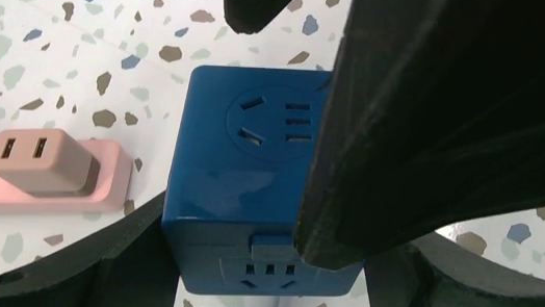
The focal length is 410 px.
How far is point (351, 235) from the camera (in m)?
0.070
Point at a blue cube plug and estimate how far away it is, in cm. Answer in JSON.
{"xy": [250, 120], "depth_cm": 12.2}
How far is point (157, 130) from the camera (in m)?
0.299
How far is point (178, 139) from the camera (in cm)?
11.8
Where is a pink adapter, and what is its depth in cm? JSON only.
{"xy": [32, 170], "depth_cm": 21.4}
